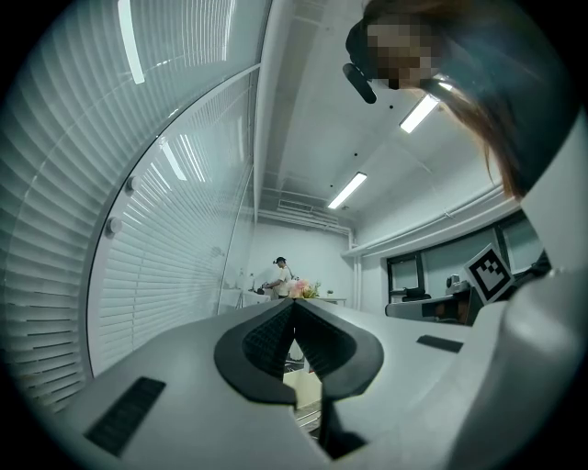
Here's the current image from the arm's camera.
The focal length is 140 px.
Prompt: At what distance from the camera does the surface at (365,184) appear? Reply in plain English.
Response: Along the camera's viewing axis, the surface at (365,184) is 3.02 metres out.

Prompt: Estimate how far from the lens the surface at (344,270) is. Reply in plain English.
Response: The distance between the lens and the surface at (344,270) is 3.97 metres.

Prompt: What's the distance between the surface at (264,272) and the surface at (344,270)? Reply in plain English.
Response: The surface at (264,272) and the surface at (344,270) sit about 2.33 metres from each other.

Prompt: Measure the surface at (356,293) to the surface at (400,163), straight line. Reply in plain English.
Response: The 3D distance between the surface at (356,293) and the surface at (400,163) comes to 3.44 metres.

